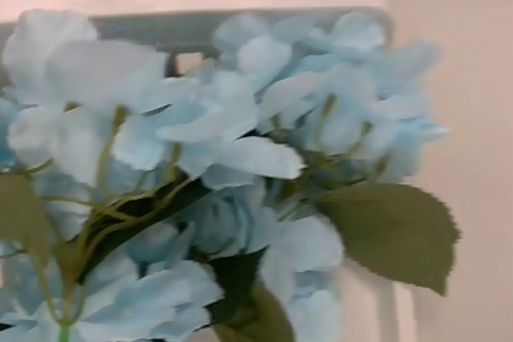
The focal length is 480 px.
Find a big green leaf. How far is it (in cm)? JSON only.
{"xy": [393, 232], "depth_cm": 28.1}
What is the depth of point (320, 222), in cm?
27.9
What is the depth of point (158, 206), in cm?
21.6
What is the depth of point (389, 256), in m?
0.288
